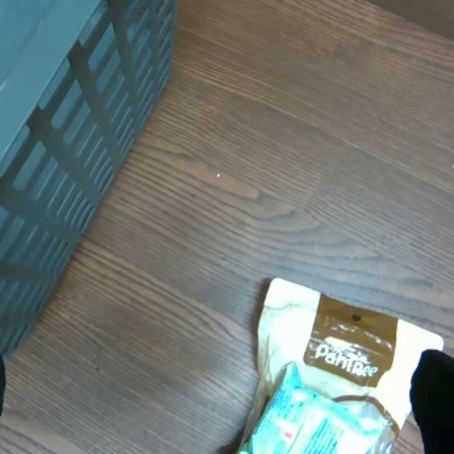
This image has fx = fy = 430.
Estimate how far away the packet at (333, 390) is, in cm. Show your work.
True span: about 12.6 cm
Opposite edges: (259, 365), (407, 416)
Span in pixels = sqrt((407 - 259)^2 + (416 - 365)^2) = 157 px
Depth = focal length * true span / span in pixels = 430 * 12.6 / 157 = 34.5 cm
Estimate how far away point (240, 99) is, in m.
0.445
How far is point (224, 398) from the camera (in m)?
0.383
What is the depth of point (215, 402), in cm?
38.3
